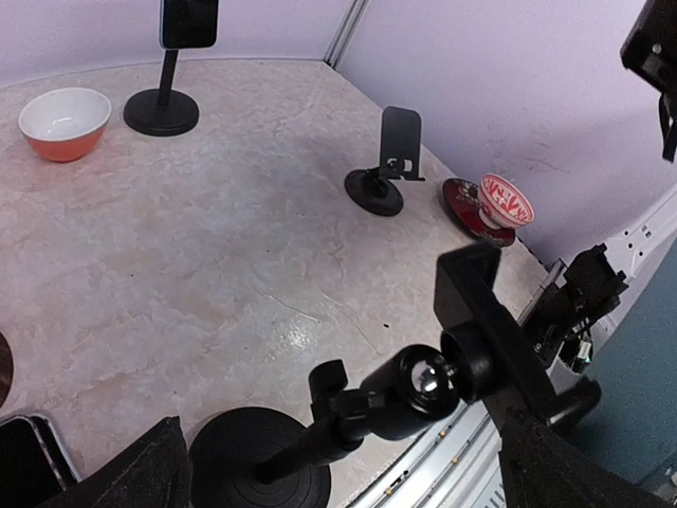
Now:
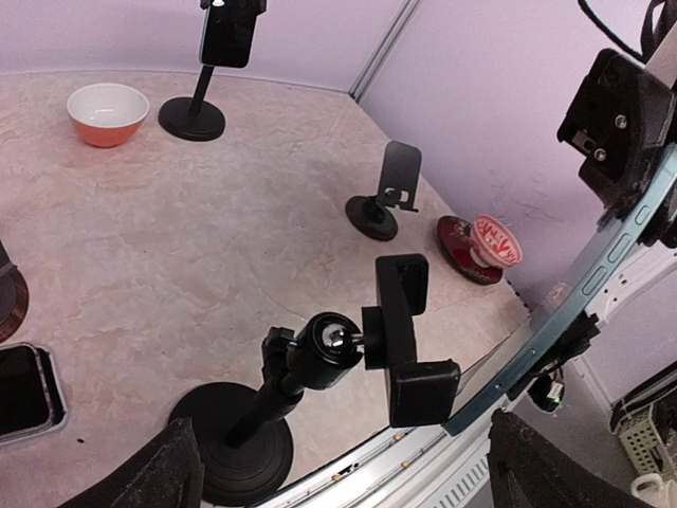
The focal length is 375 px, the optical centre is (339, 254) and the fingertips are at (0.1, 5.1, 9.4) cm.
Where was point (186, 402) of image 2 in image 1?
[203, 438]
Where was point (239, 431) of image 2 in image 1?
[271, 465]
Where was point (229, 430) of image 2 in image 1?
[258, 463]
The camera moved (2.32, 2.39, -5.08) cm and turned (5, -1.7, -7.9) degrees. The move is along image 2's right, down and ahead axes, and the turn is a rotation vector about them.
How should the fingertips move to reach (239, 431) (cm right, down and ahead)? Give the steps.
Match in image 1: (271, 465)
Lens distortion: too large to triangulate
Estimated depth ≈ 25.3 cm
Right of the camera ≈ -7.5 cm
Down from the camera ≈ 13.3 cm
Offset = (right, down, depth) - fingertips = (-7.5, 13.3, 25.3) - (0.1, 5.1, 9.4) = (-7.6, 8.2, 15.9) cm
Is that point where the fingertips would close? no
